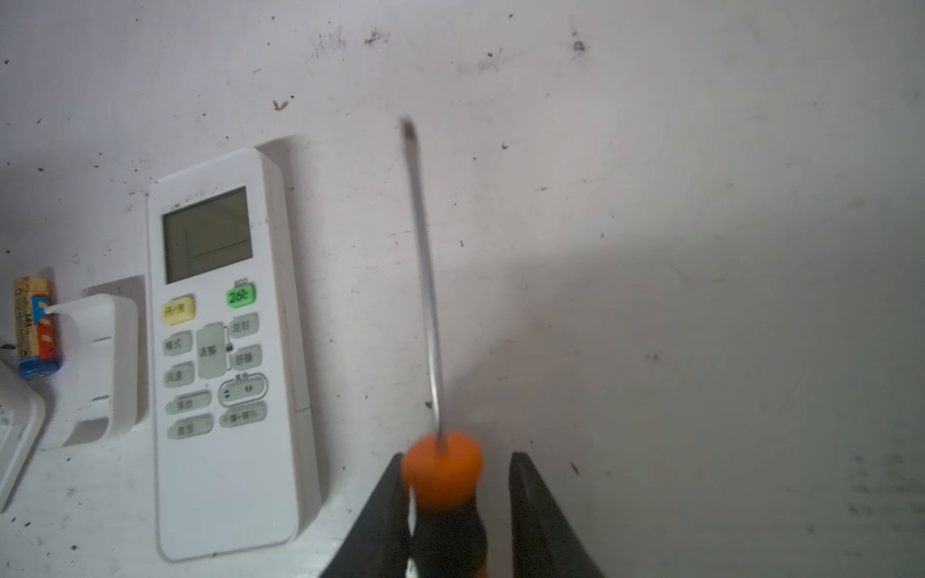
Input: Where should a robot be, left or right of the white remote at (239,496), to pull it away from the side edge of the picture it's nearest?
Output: right
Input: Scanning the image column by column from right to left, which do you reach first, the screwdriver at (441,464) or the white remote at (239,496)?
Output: the screwdriver
